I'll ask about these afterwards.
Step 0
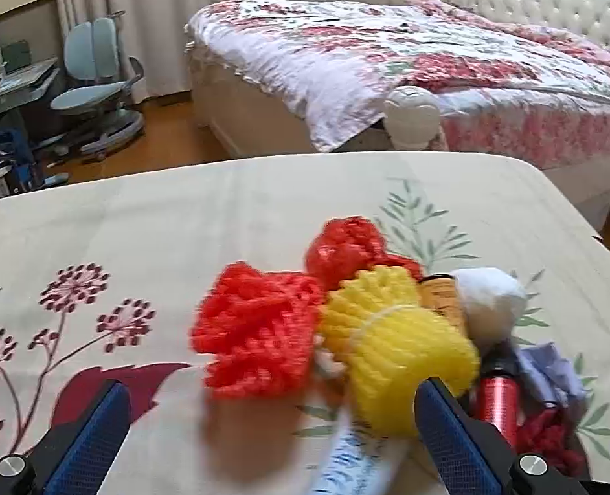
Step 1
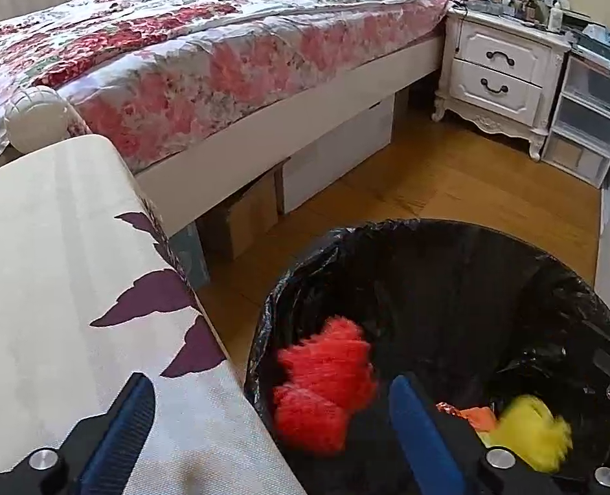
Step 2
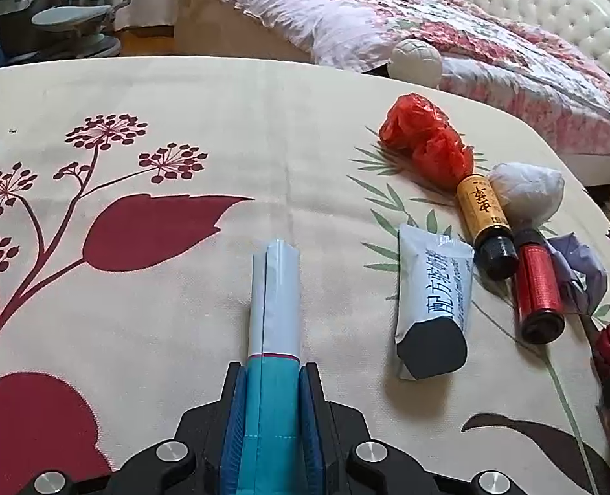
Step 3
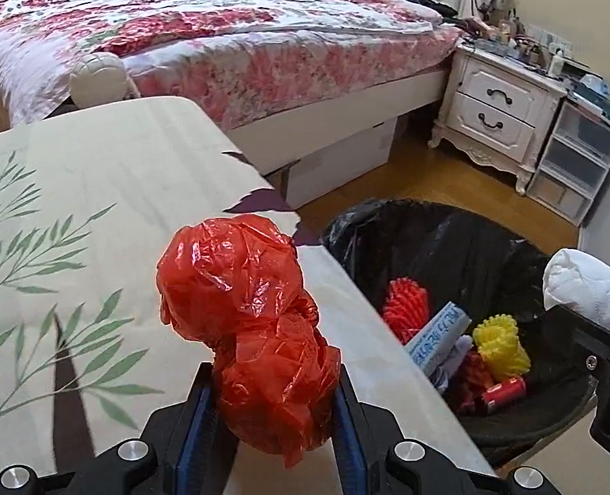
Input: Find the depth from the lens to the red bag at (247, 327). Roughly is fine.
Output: Approximately 10 centimetres.
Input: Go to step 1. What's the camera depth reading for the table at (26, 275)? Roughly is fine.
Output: Its depth is about 18 centimetres.
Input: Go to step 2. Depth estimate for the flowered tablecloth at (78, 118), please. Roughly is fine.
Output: It's roughly 25 centimetres from the lens.
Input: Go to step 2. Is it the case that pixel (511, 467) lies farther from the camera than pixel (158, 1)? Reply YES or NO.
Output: NO.
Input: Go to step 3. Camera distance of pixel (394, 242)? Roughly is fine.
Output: That's 42 centimetres.
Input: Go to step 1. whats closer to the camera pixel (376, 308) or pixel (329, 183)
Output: Pixel (376, 308), it seems.
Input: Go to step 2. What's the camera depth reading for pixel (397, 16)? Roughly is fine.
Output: Close to 73 centimetres.
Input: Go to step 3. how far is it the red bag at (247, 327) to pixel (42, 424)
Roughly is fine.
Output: Around 11 centimetres.
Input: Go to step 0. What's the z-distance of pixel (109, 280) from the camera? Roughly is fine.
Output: About 26 centimetres from the camera.
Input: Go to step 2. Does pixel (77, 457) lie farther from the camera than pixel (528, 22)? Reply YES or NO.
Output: NO.
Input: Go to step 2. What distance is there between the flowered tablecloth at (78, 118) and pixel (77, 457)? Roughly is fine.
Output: ~24 centimetres
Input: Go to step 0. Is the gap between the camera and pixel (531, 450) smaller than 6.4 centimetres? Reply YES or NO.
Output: NO.
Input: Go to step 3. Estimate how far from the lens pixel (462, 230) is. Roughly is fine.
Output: Depth: 42 centimetres.
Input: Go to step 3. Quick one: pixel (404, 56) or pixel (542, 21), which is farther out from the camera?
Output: Pixel (542, 21).
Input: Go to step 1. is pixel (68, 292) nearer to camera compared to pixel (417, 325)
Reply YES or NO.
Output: YES.
